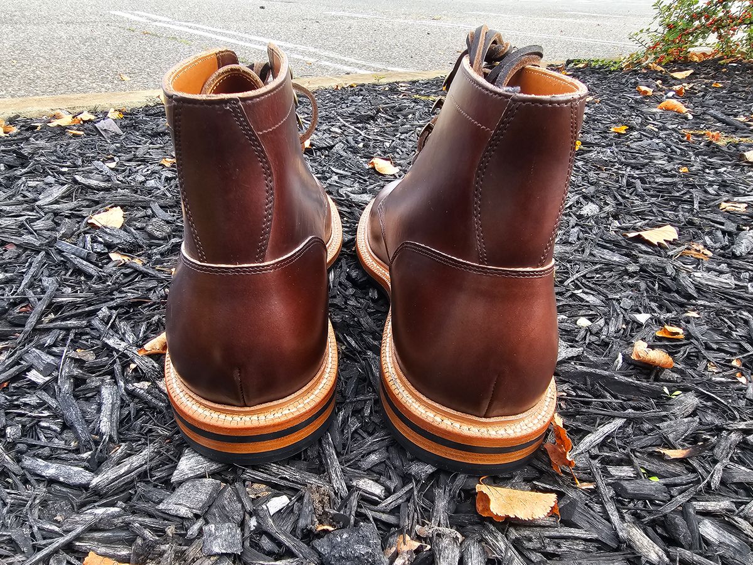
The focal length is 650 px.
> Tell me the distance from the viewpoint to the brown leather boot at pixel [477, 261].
11.2 inches
